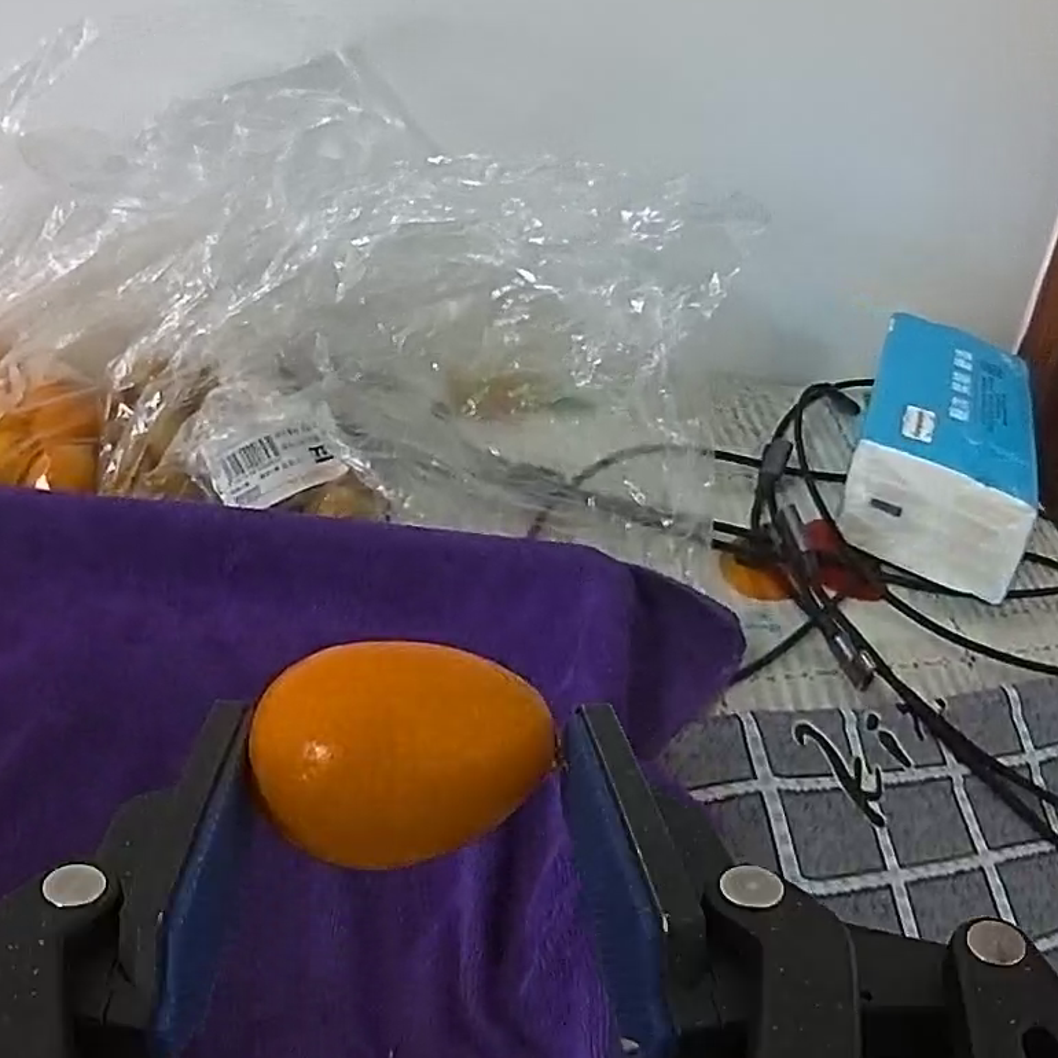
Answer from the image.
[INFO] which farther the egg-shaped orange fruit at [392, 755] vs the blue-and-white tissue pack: The blue-and-white tissue pack.
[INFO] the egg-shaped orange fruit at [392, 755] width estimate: 4 centimeters.
